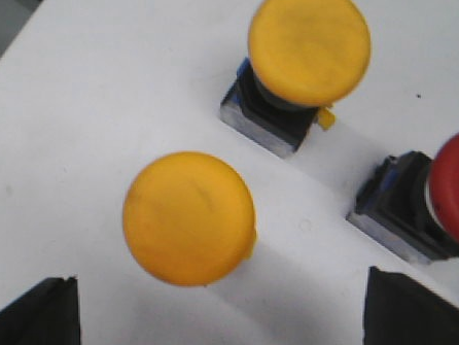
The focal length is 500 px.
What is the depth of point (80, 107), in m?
0.22
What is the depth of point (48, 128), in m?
0.22
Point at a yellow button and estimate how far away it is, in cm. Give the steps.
Location: (189, 209)
Endpoints: (184, 153), (193, 284)
Apparent size = sqrt((193 - 184)^2 + (284 - 153)^2) = 131 px
Actual size: about 3.8 cm
Distance from the camera = focal length * actual size / apparent size = 500 * 3.8 / 131 = 14.5 cm
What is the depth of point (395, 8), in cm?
24.3
